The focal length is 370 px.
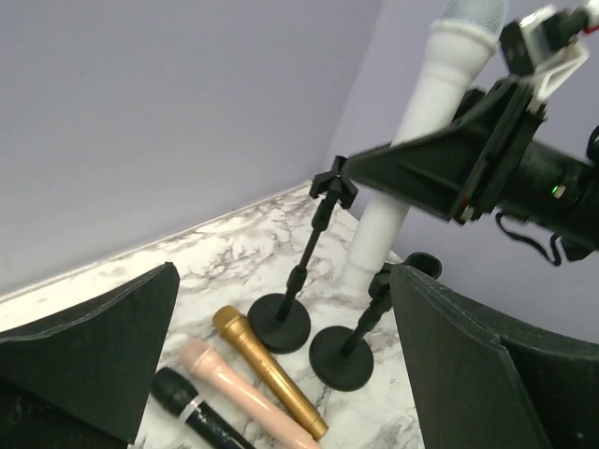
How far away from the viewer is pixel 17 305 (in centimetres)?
53.2

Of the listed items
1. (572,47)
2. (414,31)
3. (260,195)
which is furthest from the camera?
(260,195)

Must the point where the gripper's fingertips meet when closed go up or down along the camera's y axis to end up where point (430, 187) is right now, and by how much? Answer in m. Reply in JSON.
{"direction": "up", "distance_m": 0.048}

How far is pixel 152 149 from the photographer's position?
0.555 metres

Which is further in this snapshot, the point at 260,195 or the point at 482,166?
the point at 260,195

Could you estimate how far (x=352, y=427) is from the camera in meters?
0.535

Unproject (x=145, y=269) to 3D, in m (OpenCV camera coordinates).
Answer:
(-0.271, 0.071, 0.632)

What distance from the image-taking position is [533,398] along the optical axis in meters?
0.061

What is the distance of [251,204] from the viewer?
0.824 m

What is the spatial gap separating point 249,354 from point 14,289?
36.8 cm

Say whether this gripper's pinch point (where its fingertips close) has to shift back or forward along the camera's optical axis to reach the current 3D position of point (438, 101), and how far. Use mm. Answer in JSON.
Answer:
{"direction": "forward", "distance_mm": 109}

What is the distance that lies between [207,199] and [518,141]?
1.923 ft

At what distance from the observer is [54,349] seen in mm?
73

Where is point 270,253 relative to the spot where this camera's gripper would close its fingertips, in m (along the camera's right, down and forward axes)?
(-0.056, 0.031, 0.586)

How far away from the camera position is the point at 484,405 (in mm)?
76

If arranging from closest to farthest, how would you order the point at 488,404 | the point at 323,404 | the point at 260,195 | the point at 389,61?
the point at 488,404, the point at 323,404, the point at 389,61, the point at 260,195

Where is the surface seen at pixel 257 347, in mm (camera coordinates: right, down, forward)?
(-66, 178, 549)

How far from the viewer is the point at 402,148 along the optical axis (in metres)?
0.260

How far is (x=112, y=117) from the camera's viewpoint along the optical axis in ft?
1.572

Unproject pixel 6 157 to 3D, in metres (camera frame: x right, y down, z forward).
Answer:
(-0.345, -0.083, 0.423)

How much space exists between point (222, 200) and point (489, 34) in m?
0.595

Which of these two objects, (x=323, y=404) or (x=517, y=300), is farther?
(x=517, y=300)

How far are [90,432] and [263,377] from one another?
480 mm

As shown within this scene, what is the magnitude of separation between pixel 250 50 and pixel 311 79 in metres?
0.170

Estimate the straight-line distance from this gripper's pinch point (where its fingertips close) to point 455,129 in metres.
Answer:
0.169

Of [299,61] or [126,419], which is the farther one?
[299,61]

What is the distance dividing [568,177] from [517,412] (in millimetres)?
250
